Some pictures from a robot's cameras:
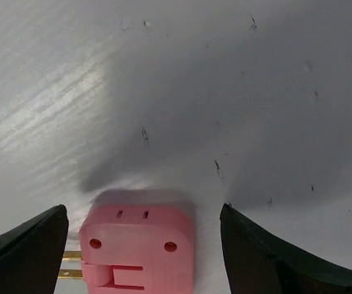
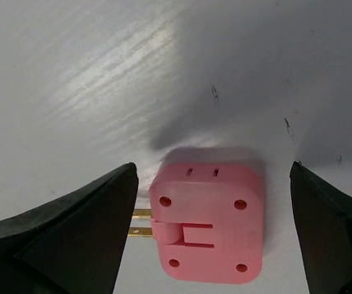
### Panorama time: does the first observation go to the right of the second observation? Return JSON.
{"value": "yes"}

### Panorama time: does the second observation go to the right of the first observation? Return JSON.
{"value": "no"}

